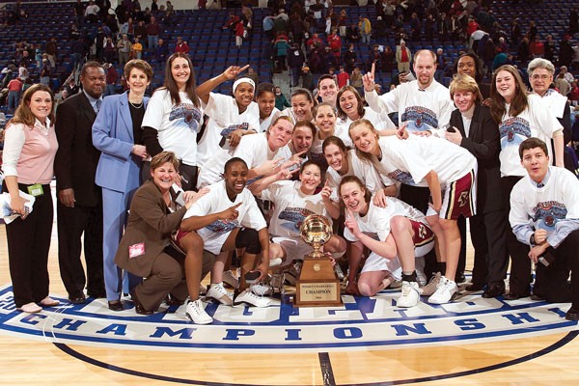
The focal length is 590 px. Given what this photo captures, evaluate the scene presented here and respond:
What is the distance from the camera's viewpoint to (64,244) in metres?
4.57

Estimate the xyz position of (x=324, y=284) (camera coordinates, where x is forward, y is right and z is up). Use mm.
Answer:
(4402, 261, -676)

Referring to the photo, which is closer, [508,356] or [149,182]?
[508,356]

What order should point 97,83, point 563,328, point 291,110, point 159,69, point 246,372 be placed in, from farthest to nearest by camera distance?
1. point 159,69
2. point 291,110
3. point 97,83
4. point 563,328
5. point 246,372

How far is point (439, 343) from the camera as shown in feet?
11.6

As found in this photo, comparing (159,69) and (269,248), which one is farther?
(159,69)

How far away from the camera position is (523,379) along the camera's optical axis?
2.97 metres

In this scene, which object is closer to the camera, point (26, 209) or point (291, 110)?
point (26, 209)

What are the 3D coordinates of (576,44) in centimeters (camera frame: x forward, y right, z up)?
(1608, 777, 401)

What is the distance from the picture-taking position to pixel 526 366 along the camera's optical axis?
3.15 meters

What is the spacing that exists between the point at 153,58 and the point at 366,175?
44.1ft

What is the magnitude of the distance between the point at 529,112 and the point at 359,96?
1413 mm

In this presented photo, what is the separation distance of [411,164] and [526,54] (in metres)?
12.9

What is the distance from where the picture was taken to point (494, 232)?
4625 mm

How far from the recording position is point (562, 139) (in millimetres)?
4387

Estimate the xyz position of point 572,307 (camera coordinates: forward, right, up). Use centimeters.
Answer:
(396, 189, -76)

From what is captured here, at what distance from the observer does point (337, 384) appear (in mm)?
2928

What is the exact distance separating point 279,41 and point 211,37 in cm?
390

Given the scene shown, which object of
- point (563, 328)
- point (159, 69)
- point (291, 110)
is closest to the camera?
point (563, 328)

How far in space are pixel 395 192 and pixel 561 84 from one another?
10073mm

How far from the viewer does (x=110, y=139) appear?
4367mm

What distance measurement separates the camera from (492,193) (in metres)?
4.64

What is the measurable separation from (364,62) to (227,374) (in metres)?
13.5
